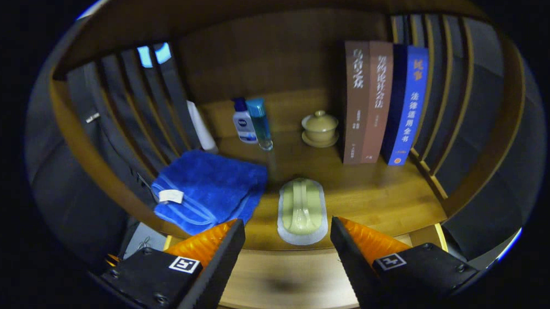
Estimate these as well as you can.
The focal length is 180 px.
The depth of the spot at pixel (265, 150) is 0.436 meters.
The camera is separated from the spot at pixel (197, 60) by 0.357 meters.
Comparing how far the spot at pixel (196, 163) and the spot at pixel (385, 114) are from the camera, the nearer is the spot at pixel (385, 114).
The depth of the spot at pixel (252, 34) is 0.311 meters.
